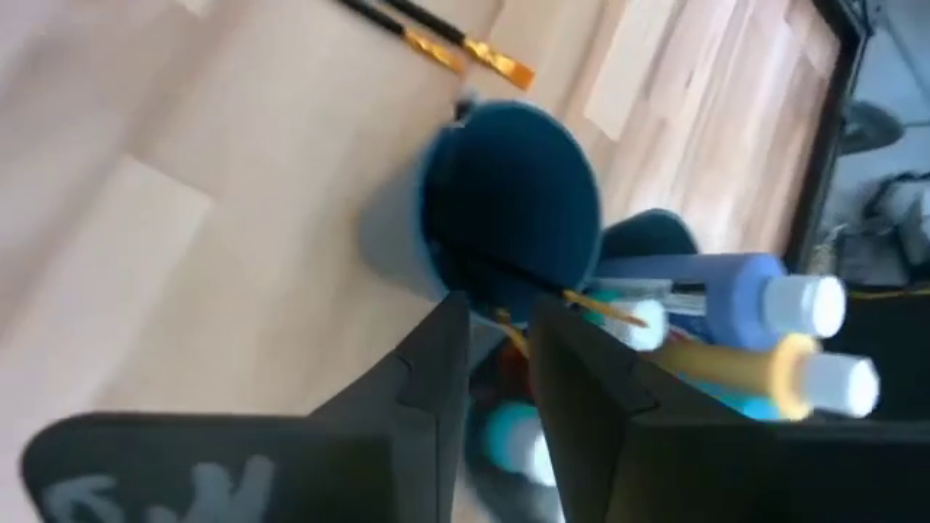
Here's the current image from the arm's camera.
If I exchange the positions of the yellow bottle at <741, 368> and the dark blue cup at <510, 204>, which way does the yellow bottle at <741, 368> travel in this photo, left or right? Return JSON.
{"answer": "left"}
Using clock directions with 12 straight ahead, is the yellow bottle at <741, 368> nearer 3 o'clock or 9 o'clock for someone behind the camera facing the same way? Return JSON.
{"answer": "3 o'clock"}
